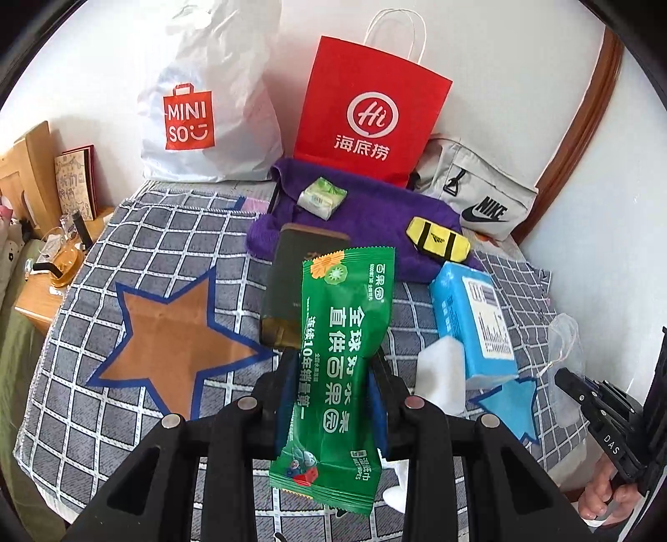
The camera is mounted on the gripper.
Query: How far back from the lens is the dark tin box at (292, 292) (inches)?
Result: 9 inches
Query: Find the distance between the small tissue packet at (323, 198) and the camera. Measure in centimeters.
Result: 37 centimeters
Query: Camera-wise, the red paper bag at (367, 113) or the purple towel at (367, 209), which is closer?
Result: The red paper bag
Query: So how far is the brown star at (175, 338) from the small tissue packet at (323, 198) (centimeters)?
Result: 28 centimeters
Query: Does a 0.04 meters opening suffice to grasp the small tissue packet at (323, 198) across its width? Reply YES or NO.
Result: NO
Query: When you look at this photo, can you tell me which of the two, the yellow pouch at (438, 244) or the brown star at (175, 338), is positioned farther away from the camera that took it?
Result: The yellow pouch
